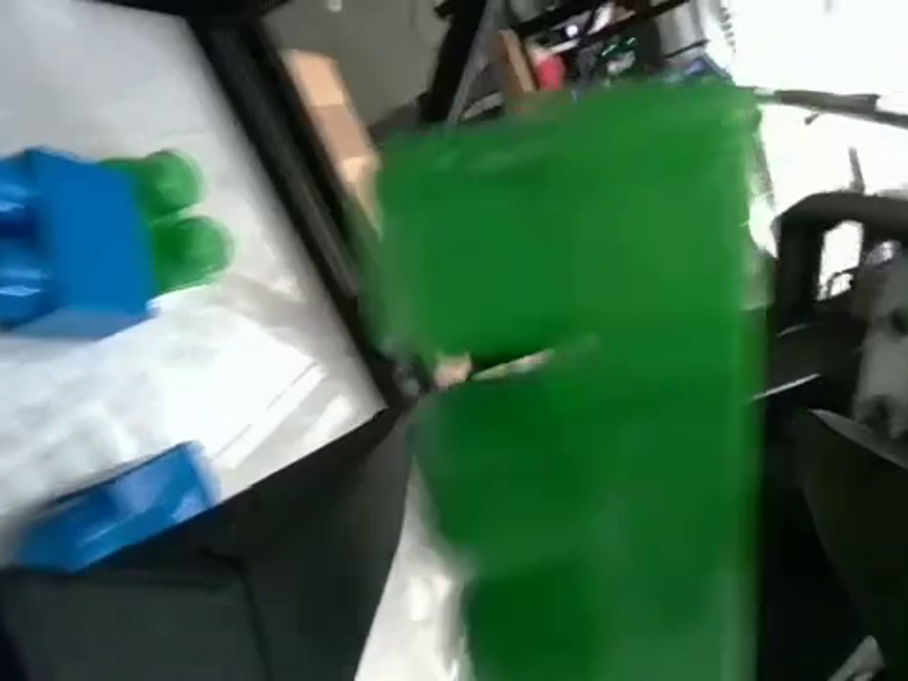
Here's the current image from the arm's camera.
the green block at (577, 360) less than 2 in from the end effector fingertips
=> Yes
